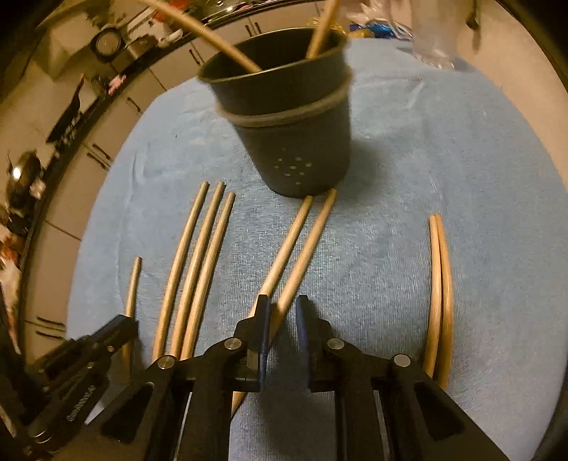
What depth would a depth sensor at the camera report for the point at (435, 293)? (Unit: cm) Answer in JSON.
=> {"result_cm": 9.3}
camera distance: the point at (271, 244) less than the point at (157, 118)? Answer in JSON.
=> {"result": true}
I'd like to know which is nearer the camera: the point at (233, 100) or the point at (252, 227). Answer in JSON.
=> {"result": "point at (233, 100)"}
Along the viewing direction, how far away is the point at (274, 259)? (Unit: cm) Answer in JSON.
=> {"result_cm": 13.1}
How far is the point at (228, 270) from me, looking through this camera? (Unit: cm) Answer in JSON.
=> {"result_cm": 13.7}
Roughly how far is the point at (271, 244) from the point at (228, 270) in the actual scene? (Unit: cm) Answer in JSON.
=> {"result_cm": 3.3}
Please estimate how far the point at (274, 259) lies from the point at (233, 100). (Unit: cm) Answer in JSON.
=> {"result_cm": 9.0}
